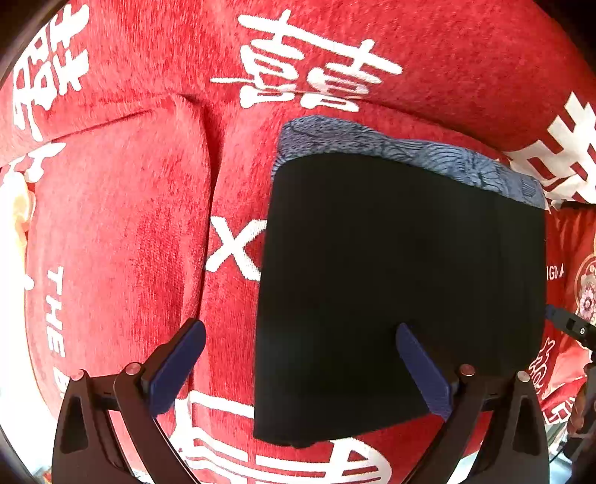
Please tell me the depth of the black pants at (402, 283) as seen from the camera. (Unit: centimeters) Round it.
11 cm
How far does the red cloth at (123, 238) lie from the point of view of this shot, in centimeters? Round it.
17 cm
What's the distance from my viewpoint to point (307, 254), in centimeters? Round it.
12 cm
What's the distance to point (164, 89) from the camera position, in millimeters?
167 mm
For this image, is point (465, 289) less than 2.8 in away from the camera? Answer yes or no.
no
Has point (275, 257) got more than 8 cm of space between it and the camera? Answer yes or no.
yes
